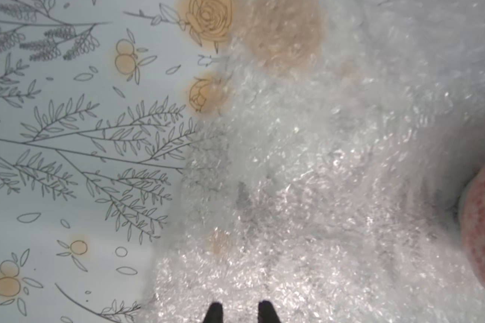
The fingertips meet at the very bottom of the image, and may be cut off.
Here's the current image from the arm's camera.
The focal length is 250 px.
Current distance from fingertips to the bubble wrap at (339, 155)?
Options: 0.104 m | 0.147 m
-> 0.104 m
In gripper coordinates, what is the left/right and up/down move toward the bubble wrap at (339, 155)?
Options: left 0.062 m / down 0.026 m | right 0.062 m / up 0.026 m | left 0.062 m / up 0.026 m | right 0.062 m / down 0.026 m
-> right 0.062 m / up 0.026 m
